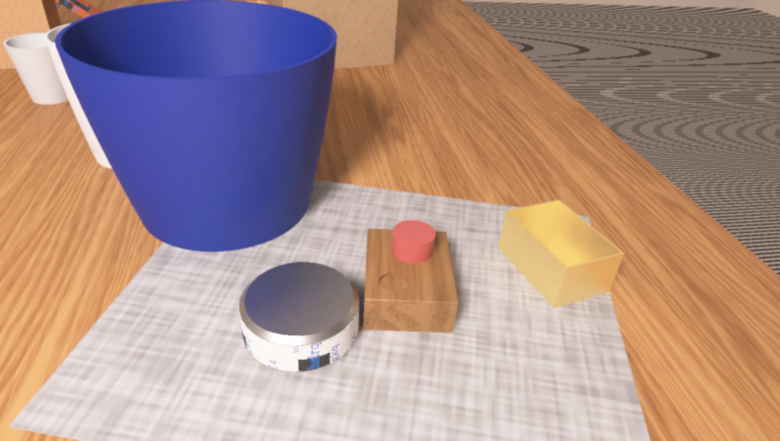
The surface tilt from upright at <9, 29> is 0°.
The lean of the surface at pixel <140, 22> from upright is 5°.
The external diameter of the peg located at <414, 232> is 3.4 cm.
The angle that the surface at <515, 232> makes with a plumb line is 0°.
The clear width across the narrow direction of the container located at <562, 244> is 5.5 cm.
